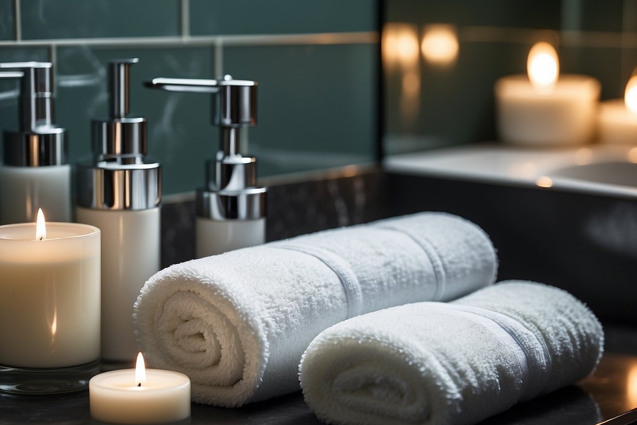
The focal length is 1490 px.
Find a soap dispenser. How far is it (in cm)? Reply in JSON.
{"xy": [121, 212], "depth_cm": 96.3}
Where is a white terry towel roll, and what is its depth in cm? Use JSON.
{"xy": [297, 298], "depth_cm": 90.5}
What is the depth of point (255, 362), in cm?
88.3
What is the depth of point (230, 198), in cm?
99.2
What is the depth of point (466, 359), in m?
0.853
